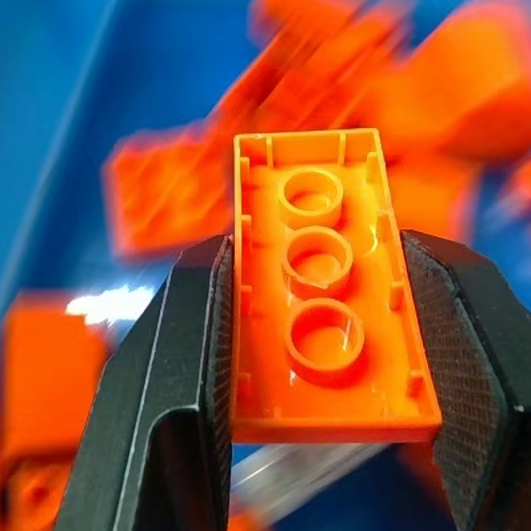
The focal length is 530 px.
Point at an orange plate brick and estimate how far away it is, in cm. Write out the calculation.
Position in the image: (328, 355)
Endpoints: (235, 287), (409, 285)
Size in the image = √((409 − 235)² + (287 − 285)²) = 174 px
Physical size ≈ 2.9 cm
Depth = focal length × physical size / size in the image = 530 × 2.9 / 174 = 8.8 cm
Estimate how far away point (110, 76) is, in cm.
17.1
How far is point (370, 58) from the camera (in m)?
0.159
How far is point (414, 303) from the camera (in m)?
0.088
